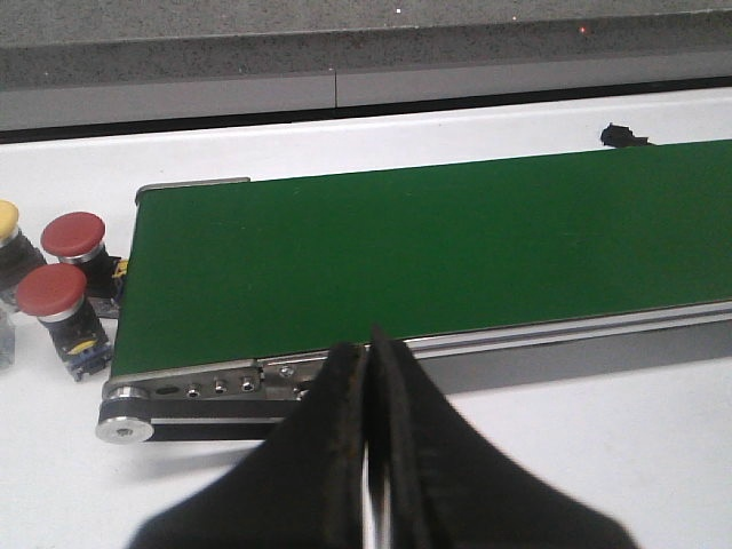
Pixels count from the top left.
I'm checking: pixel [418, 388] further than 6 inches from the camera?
no
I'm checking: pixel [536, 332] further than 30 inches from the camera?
no
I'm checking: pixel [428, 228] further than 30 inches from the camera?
no
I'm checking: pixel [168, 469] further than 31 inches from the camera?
no
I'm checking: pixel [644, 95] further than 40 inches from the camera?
no
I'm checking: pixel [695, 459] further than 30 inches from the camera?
no
